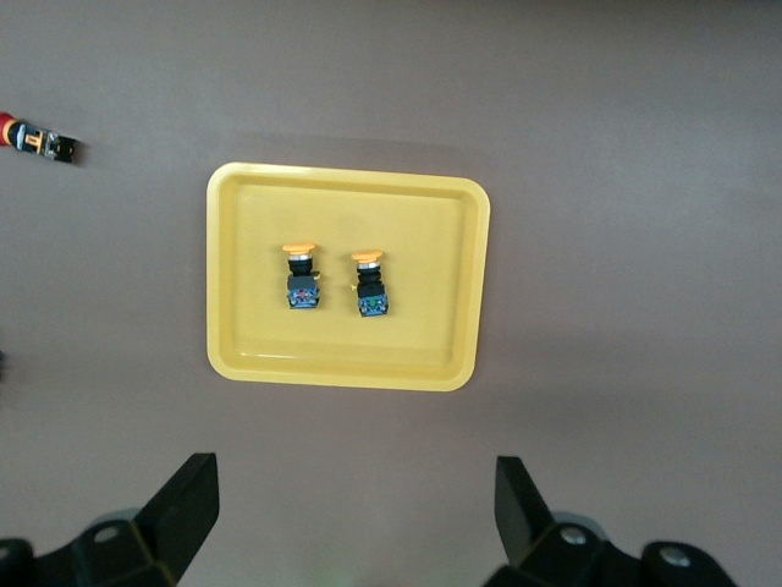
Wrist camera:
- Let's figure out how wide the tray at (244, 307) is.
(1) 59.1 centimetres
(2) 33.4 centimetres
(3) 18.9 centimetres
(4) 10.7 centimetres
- (2)
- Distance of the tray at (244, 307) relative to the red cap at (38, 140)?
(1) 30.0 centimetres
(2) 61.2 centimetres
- (1)
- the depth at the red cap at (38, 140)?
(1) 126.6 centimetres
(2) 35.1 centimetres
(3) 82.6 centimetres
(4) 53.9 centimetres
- (4)
